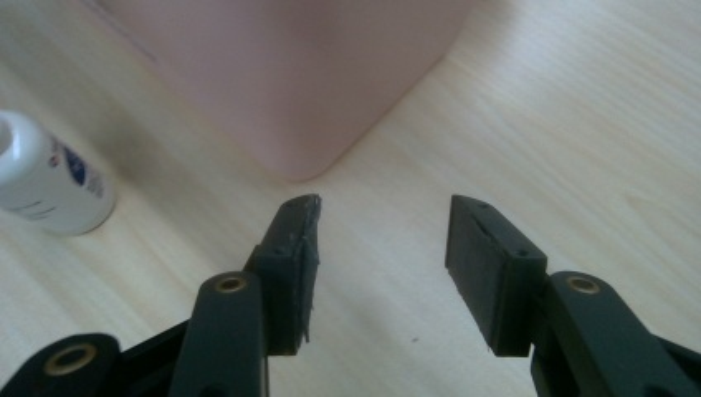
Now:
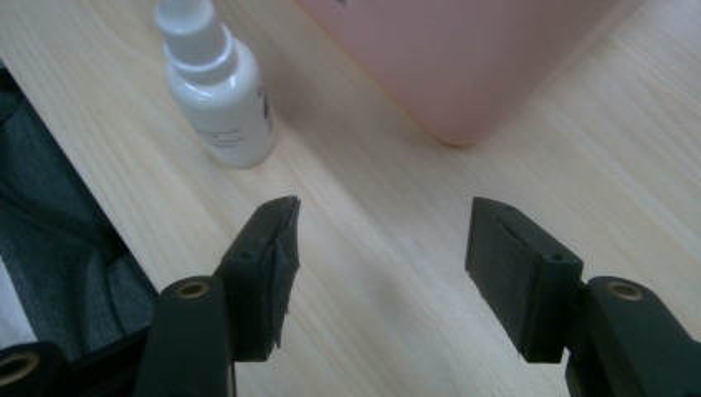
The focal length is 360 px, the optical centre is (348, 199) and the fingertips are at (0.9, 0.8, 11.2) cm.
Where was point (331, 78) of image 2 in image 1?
[174, 131]
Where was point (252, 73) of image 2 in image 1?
[35, 143]
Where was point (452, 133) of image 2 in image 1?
[289, 169]
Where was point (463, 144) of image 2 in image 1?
[306, 178]
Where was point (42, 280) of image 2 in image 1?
out of view
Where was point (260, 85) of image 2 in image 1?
[51, 154]
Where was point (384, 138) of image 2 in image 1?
[228, 183]
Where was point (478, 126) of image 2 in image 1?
[314, 158]
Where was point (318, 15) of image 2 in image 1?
[154, 73]
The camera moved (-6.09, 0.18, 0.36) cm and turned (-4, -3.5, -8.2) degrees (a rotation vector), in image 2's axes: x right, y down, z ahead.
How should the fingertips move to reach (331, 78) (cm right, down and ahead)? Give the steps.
Match in image 1: (174, 131)
Lens distortion: small
Corrected for the turn = (174, 131) rotated by (4, 3.5, 8.2) degrees = (211, 84)
Parallax in x = 211 − 331 = -120 px
Pixels from centre = 211 − 348 = -137 px
Depth = (focal length × move right − pixels from centre × move ahead) ÷ parallax = (360 × (-6.09) − (-137) × 0.36) ÷ (-120) = (-2192.4 − (-49.32)) ÷ (-120) = -2143.08 ÷ (-120) = 17.9 cm
Right of the camera = (x − centre x) × depth ÷ focal length = (331 − 348) × 17.9 ÷ 360 = -0.8 cm
Down from the camera = (y − centre y) × depth ÷ focal length = (78 − 199) × 17.9 ÷ 360 = -6.0 cm
From the fingertips = (right, down, depth) − fingertips = (-0.8, -6.0, 17.9) − (0.9, 0.8, 11.2) = (-1.7, -6.8, 6.7) cm
Is that point where the fingertips would close? no
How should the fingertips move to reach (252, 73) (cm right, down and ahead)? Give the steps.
Match in image 1: (35, 143)
Lens distortion: small
Corrected for the turn = (35, 143) rotated by (4, 3.5, 8.2) degrees = (79, 79)
Parallax in x = 79 − 252 = -173 px
Pixels from centre = 79 − 348 = -269 px
Depth = (focal length × move right − pixels from centre × move ahead) ÷ parallax = (360 × (-6.09) − (-269) × 0.36) ÷ (-173) = (-2192.4 − (-96.84)) ÷ (-173) = -2095.56 ÷ (-173) = 12.1 cm
Right of the camera = (x − centre x) × depth ÷ focal length = (252 − 348) × 12.1 ÷ 360 = -3.2 cm
Down from the camera = (y − centre y) × depth ÷ focal length = (73 − 199) × 12.1 ÷ 360 = -4.2 cm
From the fingertips = (right, down, depth) − fingertips = (-3.2, -4.2, 12.1) − (0.9, 0.8, 11.2) = (-4.1, -5.0, 0.9) cm
Is that point where the fingertips would close? no
